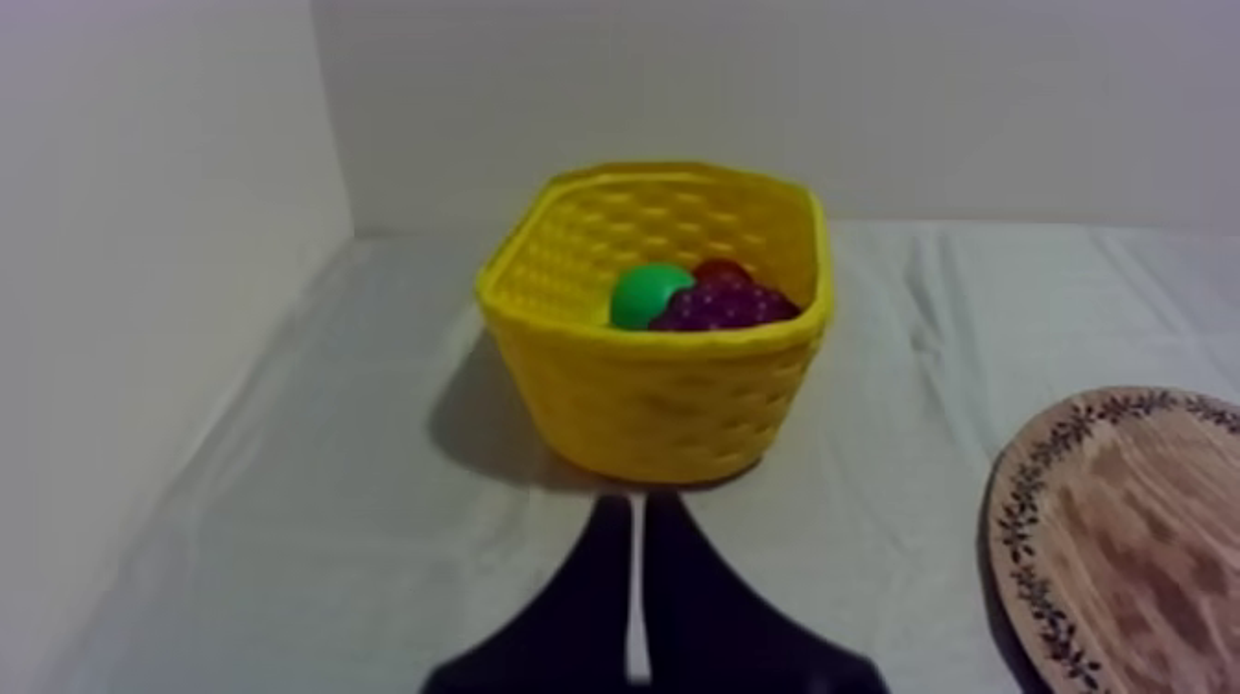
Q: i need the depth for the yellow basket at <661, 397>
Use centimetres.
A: 34.6 cm
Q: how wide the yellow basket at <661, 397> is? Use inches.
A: 6.8 in
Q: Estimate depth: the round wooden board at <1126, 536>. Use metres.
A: 0.311 m
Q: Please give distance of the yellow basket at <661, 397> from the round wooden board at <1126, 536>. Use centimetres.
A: 27.3 cm
